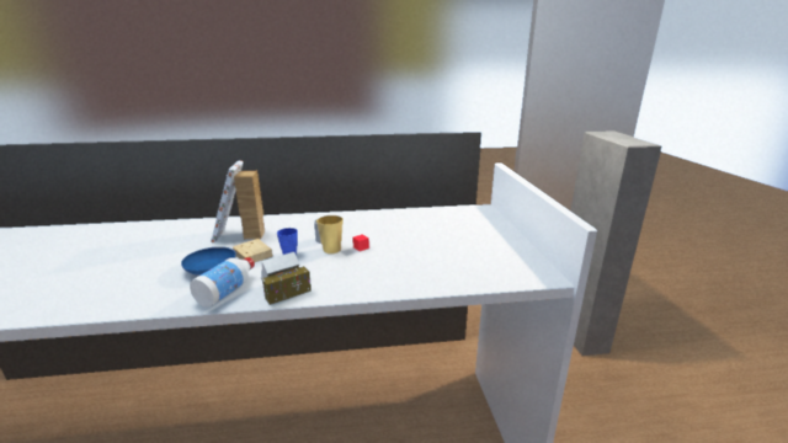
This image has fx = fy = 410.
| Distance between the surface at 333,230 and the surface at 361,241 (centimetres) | 8 |
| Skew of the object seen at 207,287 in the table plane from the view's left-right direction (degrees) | 67 |
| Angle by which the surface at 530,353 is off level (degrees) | 90 |
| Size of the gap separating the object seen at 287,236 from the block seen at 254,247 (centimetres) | 2 |
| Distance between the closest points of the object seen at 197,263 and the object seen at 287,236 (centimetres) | 11 |
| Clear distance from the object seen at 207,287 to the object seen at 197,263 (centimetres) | 2 |
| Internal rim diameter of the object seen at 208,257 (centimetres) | 12 |
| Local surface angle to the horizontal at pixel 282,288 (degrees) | 90 |
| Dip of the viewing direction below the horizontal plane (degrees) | 23 |
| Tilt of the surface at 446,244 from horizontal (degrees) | 0 |
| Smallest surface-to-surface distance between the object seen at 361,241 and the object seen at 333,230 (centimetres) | 3 |
